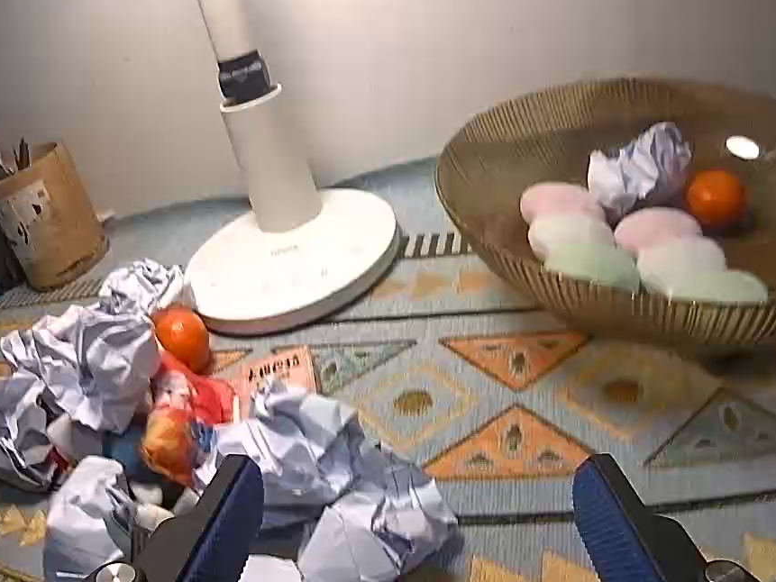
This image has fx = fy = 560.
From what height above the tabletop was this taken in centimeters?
20.0 cm
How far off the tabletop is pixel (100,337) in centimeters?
8.1 cm
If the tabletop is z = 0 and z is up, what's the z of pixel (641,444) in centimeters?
0.0 cm
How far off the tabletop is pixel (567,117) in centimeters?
5.4 cm
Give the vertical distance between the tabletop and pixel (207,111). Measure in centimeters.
9.9 cm
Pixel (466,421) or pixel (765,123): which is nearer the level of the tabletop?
pixel (466,421)
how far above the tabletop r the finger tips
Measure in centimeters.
9.1 cm
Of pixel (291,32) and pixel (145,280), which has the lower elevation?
pixel (145,280)
